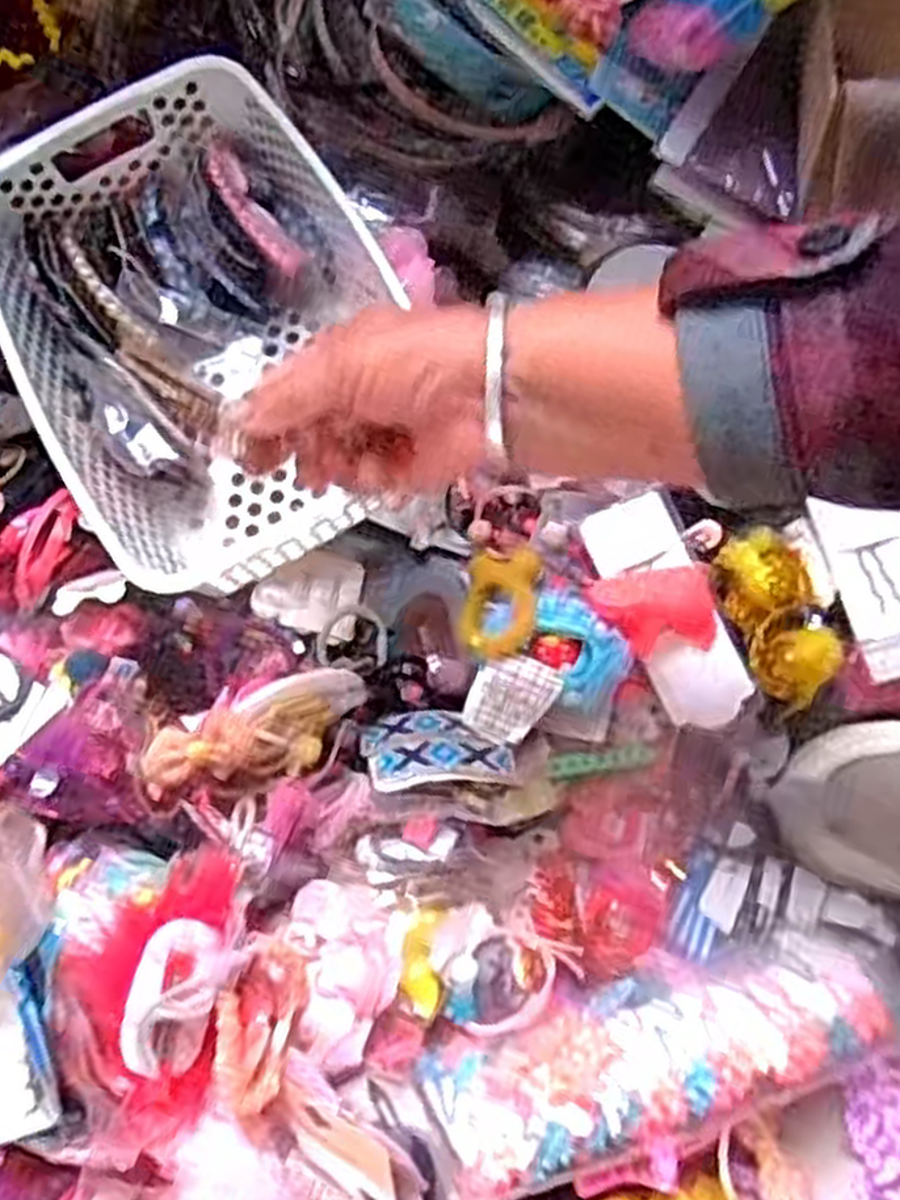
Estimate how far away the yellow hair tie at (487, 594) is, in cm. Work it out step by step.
Edge pixels: (504, 549), (493, 661)
Physical size: about 6.5 cm
Apparent size = sqrt((504 - 493)^2 + (661 - 549)^2) = 113 px
Focal length: about 1030 px
Distance = focal length * physical size / apparent size = 1030 * 6.5 / 113 = 59.2 cm
